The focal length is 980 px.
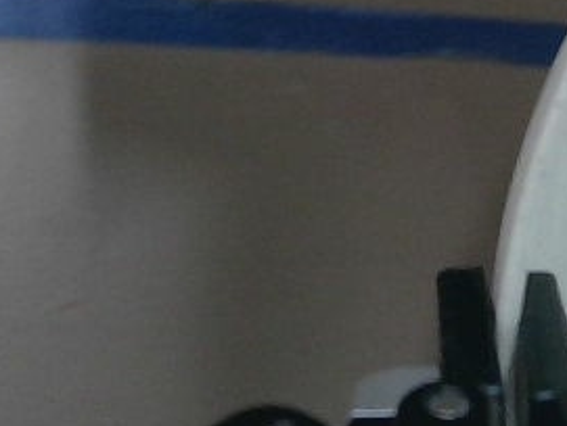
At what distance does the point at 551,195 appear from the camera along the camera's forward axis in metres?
0.151

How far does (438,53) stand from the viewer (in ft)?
0.608

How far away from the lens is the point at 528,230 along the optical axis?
0.479 feet

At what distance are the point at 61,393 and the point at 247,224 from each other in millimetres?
49

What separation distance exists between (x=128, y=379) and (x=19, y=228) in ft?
0.121

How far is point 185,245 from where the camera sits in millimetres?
195

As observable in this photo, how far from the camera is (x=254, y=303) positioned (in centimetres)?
20.0

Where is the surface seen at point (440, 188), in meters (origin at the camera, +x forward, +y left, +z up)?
(0.194, -0.031, 0.005)

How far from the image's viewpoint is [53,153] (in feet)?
0.617

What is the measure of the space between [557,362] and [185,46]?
9.3cm

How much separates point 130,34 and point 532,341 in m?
0.093

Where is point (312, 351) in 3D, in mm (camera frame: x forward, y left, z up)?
(204, -6, -28)

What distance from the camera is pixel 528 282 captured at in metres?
0.148

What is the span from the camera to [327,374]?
206mm

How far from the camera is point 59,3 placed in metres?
0.179

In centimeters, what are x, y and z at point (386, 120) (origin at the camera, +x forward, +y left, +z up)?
(18.9, -2.0, 1.8)

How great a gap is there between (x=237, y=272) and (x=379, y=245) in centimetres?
2.8

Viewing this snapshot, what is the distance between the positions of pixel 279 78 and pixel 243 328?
0.168 feet
